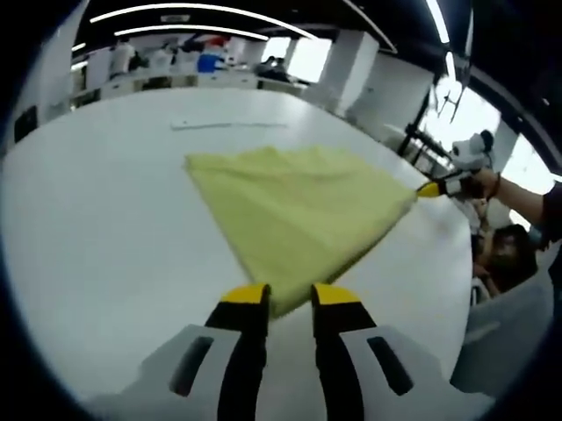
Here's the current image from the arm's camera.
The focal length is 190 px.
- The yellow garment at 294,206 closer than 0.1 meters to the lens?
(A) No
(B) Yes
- A
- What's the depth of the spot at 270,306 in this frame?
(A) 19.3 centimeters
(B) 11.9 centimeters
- B
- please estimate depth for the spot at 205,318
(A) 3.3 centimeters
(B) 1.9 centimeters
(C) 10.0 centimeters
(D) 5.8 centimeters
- C
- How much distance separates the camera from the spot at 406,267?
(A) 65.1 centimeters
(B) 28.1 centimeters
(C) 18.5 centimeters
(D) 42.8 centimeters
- C
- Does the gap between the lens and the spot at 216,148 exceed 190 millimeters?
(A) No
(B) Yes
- B
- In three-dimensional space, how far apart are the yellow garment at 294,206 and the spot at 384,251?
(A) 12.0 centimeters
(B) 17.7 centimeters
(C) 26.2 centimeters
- A
